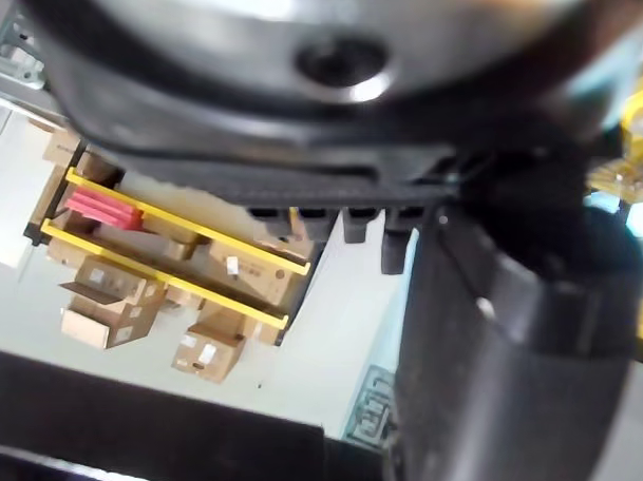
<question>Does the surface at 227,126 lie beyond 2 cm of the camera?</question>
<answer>yes</answer>
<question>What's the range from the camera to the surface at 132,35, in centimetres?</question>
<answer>roughly 4.3 cm</answer>
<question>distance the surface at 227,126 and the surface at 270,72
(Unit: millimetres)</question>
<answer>roughly 10 mm</answer>
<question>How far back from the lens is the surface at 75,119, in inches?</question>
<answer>roughly 2.0 in</answer>
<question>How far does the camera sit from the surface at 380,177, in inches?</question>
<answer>roughly 2.2 in</answer>
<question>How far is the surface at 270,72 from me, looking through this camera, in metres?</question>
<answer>roughly 0.045 m</answer>
